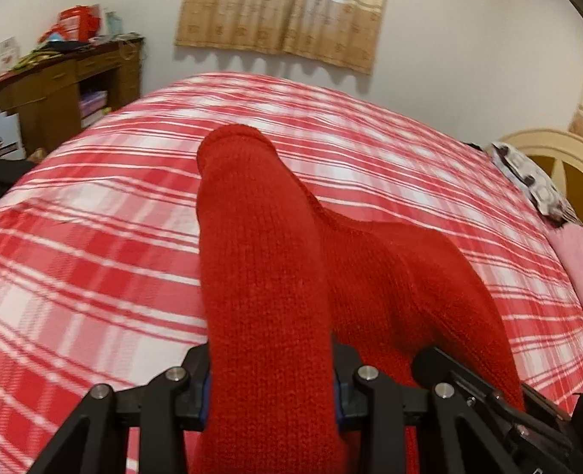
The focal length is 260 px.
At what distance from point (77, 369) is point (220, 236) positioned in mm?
161

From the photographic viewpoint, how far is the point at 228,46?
1.49 meters

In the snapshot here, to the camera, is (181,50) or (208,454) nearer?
(208,454)

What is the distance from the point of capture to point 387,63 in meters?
1.54

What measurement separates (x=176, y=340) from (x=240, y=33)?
199.2cm

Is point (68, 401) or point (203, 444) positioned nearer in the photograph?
point (203, 444)

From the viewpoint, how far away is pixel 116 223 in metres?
0.24

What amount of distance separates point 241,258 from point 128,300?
150mm

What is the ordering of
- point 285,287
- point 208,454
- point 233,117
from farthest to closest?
point 233,117, point 285,287, point 208,454

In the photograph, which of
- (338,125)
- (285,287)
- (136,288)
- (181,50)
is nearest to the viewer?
(285,287)

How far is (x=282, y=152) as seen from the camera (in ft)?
1.43

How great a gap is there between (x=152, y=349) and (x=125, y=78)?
2.09 meters

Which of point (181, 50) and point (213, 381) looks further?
point (181, 50)

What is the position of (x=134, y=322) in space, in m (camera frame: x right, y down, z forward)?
(-0.123, 0.066, 0.172)

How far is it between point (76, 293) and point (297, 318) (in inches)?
8.20

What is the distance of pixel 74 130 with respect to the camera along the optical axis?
105.3cm

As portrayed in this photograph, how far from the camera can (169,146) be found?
0.37 m

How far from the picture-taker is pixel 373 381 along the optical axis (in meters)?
0.07

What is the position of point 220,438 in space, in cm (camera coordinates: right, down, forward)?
(-1.9, 5.8, 5.7)

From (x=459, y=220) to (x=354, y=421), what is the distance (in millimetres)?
480

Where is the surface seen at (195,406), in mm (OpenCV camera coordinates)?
(-28, 50, 62)

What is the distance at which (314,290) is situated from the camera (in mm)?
98

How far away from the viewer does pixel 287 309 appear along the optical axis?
8.8cm
